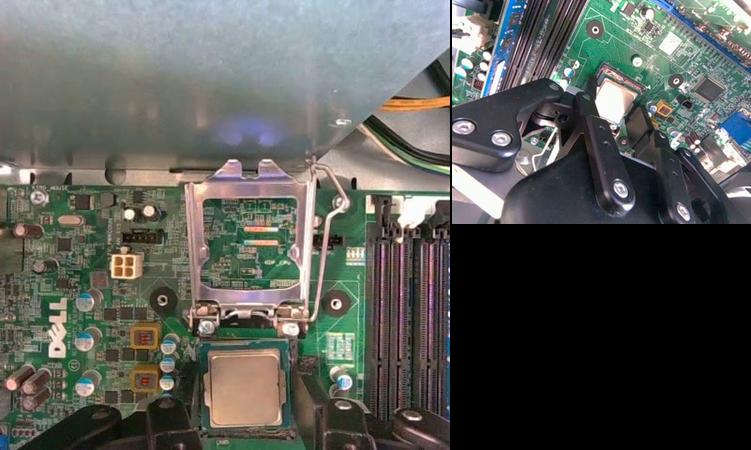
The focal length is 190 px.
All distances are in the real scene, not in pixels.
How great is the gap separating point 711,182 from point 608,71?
99 mm

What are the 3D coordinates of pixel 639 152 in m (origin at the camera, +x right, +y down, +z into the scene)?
(0.026, 0.029, 0.125)

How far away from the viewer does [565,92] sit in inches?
4.61

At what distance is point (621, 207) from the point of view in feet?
0.20

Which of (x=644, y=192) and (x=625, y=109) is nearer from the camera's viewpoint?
(x=644, y=192)

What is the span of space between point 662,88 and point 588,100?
0.237 feet

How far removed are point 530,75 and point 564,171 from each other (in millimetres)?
98

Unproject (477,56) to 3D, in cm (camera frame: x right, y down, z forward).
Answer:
(-9.3, -4.1, 13.8)

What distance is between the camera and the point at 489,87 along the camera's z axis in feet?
0.40

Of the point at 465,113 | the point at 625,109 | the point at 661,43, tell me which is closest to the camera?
the point at 465,113

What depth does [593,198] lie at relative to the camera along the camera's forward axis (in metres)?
0.06

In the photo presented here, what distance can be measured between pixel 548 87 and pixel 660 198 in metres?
0.08

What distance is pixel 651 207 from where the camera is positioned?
0.238 feet

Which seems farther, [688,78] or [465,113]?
[688,78]

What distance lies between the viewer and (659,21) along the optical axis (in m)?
0.12

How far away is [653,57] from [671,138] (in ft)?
0.27

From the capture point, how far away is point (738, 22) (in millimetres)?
65

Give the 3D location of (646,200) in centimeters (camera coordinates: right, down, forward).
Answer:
(1.8, 3.6, 7.4)

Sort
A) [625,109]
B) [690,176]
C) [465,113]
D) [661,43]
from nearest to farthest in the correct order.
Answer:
1. [465,113]
2. [690,176]
3. [661,43]
4. [625,109]

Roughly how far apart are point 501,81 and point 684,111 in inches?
6.06

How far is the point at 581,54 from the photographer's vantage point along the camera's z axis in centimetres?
13.7

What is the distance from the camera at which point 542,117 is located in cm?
10.7

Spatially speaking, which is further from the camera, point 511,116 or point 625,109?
point 625,109
